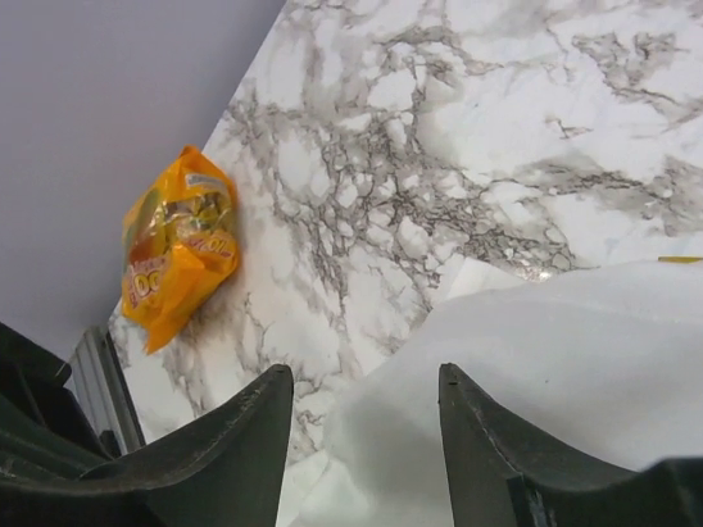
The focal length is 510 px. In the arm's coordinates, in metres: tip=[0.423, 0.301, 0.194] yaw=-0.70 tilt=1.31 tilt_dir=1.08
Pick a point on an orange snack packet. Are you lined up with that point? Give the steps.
Orange snack packet: pixel (180, 244)
Spot straight below the gripper: (416, 391)
Gap right in the picture ≈ -0.332 m
Gap up in the picture ≈ 0.203 m
Picture right, in the arm's axes = (cos(yaw), sin(yaw)) = (cos(-0.70), sin(-0.70)) = (0.765, -0.644)
Picture up, in the arm's axes = (-sin(yaw), cos(yaw)) = (0.644, 0.765)
Move = gap right × picture right + gap up × picture up = -0.332 × (0.765, -0.644) + 0.203 × (0.644, 0.765) = (-0.123, 0.369) m
New position = tip + move = (0.423, 0.301) + (-0.123, 0.369) = (0.300, 0.670) m
Distance to move = √((-0.123)² + 0.369²) = 0.389 m
Lined up (within 0.02 m)? 0.389 ≥ 0.02, so no
